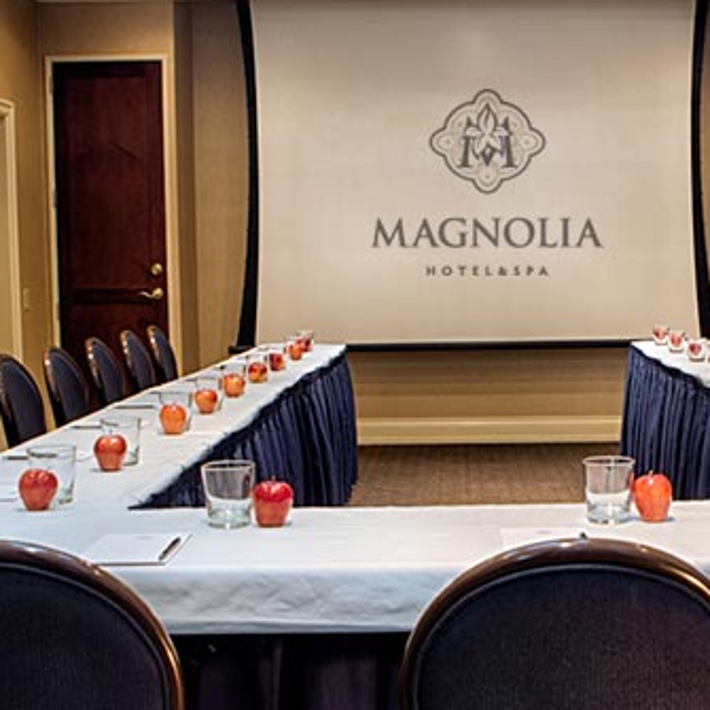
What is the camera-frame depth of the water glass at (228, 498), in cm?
241.8
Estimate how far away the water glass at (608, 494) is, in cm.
245.5
